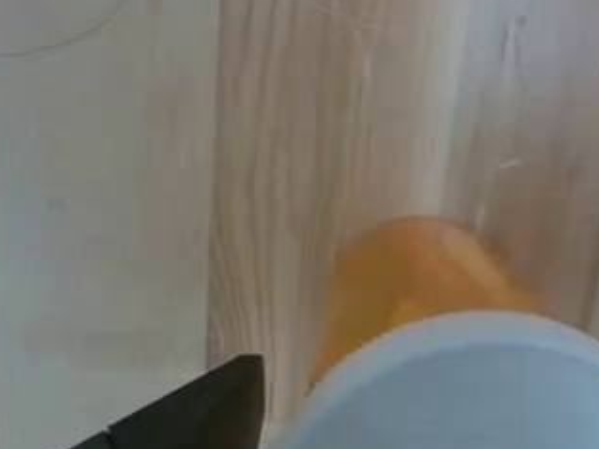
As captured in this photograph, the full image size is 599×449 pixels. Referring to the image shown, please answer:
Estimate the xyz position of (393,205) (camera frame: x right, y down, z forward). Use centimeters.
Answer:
(1.8, -0.4, 11.9)

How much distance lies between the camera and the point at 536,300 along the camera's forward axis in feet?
0.392

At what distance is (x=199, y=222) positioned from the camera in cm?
12.2

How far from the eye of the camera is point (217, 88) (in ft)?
0.383

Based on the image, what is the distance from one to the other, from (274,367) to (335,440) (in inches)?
2.80

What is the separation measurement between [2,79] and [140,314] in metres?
0.049

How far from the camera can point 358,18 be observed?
0.367ft

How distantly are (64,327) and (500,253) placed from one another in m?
0.088

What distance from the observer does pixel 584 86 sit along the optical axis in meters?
0.111

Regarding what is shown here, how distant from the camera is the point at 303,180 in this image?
0.119 m

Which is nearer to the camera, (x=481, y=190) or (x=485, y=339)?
(x=485, y=339)

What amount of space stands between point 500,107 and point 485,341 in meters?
0.069

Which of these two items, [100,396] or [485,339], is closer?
[485,339]

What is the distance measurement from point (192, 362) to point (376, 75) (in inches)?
2.66

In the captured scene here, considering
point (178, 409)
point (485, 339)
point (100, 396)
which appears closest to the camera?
point (485, 339)

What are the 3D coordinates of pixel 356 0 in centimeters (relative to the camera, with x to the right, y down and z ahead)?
(1.0, -3.9, 11.1)

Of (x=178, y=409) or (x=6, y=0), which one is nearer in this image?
(x=178, y=409)

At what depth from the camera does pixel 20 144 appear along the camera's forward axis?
0.122 meters

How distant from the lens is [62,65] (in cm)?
11.8

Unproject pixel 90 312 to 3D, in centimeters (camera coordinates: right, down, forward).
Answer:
(-4.1, 1.8, 12.8)

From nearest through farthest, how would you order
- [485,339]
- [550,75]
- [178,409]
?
1. [485,339]
2. [178,409]
3. [550,75]

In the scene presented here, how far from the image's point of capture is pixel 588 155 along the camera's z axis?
11.3cm
